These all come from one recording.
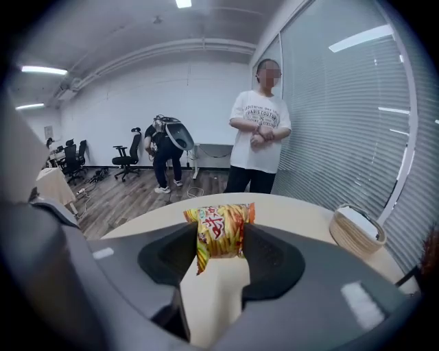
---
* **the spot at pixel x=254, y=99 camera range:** 660mm.
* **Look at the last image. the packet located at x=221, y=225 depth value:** 96mm.
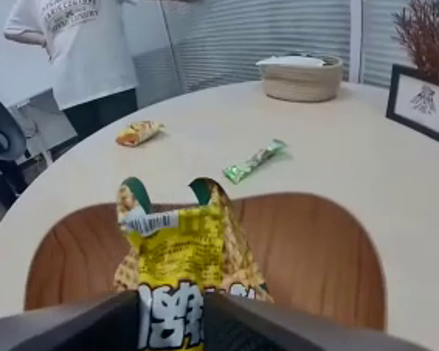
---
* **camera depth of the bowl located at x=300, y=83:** 530mm.
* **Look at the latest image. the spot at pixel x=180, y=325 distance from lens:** 95mm.
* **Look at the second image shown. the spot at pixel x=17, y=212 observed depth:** 333mm.
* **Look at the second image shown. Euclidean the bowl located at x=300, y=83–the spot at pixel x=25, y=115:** 2324mm.
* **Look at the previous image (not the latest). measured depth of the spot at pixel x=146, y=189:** 1591mm.
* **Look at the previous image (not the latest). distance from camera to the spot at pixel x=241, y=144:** 764mm.
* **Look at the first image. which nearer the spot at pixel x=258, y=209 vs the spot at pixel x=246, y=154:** The spot at pixel x=258, y=209.
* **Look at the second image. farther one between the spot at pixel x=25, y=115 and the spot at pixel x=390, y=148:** The spot at pixel x=25, y=115.
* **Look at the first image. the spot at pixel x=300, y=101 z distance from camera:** 648mm.
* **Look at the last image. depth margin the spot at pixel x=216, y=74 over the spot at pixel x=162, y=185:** 845mm.
